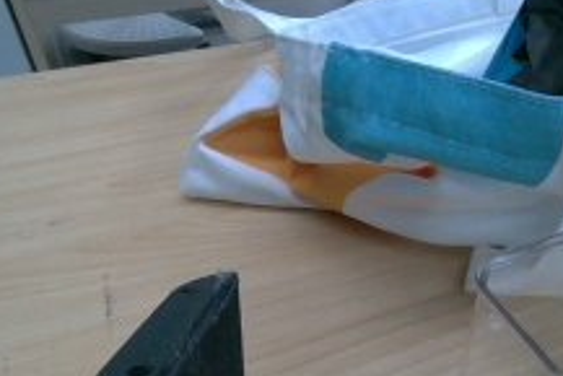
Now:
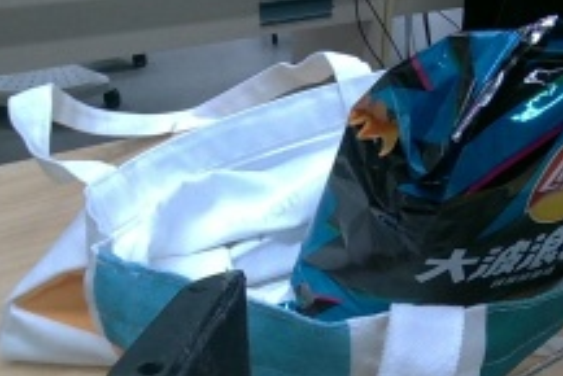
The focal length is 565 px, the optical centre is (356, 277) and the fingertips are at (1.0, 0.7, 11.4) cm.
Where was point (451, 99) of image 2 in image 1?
out of view
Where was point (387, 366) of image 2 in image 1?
out of view
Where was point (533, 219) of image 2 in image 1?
out of view
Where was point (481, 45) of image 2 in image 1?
out of view
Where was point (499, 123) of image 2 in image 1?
out of view
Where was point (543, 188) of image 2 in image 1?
out of view
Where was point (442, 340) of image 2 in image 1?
out of view
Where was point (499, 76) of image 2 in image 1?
out of view
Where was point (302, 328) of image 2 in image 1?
[525, 102]
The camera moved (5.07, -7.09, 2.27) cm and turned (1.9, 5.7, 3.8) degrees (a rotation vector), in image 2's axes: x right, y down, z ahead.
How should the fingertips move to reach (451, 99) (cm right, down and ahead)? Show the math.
In image 1: out of view, so can't triangulate
Estimated depth ≈ 16.8 cm
Right of the camera = (x - centre x) * depth / focal length = (451 - 356) * 16.8 / 565 = 2.8 cm
Down from the camera = (y - centre y) * depth / focal length = (99 - 277) * 16.8 / 565 = -5.3 cm
From the fingertips = (right, down, depth) - fingertips = (2.8, -5.3, 16.8) - (1.0, 0.7, 11.4) = (1.8, -6.0, 5.4) cm
Between the fingers? no
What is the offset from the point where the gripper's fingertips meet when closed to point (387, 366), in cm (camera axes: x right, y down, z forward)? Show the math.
In image 1: out of view, so can't triangulate
Estimated depth ≈ 16.7 cm
Right of the camera = (x - centre x) * depth / focal length = (387 - 356) * 16.7 / 565 = 0.9 cm
Down from the camera = (y - centre y) * depth / focal length = (366 - 277) * 16.7 / 565 = 2.6 cm
From the fingertips = (right, down, depth) - fingertips = (0.9, 2.6, 16.7) - (1.0, 0.7, 11.4) = (-0.1, 1.9, 5.3) cm
Between the fingers? no
